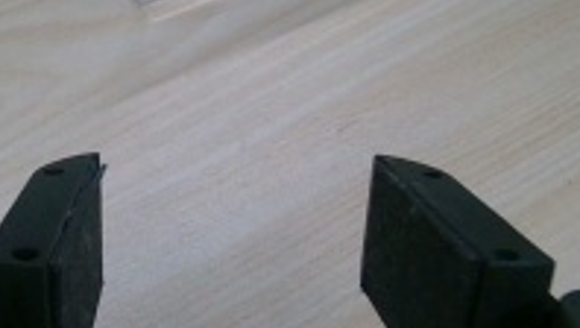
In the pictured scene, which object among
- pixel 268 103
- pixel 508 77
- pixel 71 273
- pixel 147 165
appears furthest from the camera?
pixel 508 77

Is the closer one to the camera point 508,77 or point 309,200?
point 309,200

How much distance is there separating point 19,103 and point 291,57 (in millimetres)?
82

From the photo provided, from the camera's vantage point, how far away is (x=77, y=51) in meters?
0.18

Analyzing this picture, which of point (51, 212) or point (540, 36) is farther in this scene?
point (540, 36)

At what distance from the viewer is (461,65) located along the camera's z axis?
212 mm

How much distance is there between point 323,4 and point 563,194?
0.09 metres

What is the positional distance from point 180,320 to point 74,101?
0.07 metres

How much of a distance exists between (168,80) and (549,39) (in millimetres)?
127

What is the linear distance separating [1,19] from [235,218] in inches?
3.83

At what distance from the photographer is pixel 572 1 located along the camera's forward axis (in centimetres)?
24.0

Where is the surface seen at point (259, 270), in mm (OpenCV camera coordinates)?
(-8, 26, 156)

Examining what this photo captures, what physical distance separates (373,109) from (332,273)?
0.06 metres

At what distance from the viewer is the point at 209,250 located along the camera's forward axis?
15.6cm

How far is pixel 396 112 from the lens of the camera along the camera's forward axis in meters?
0.20

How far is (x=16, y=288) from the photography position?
0.236 ft

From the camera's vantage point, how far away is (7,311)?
0.238 ft

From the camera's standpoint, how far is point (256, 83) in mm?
191

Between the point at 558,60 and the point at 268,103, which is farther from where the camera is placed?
the point at 558,60

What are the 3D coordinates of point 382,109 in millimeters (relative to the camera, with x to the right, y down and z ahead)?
(26, -16, 195)

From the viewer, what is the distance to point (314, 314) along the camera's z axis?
152 mm

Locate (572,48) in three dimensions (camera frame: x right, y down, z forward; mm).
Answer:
(91, -37, 226)

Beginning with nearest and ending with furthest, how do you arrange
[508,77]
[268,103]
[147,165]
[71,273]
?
[71,273] < [147,165] < [268,103] < [508,77]
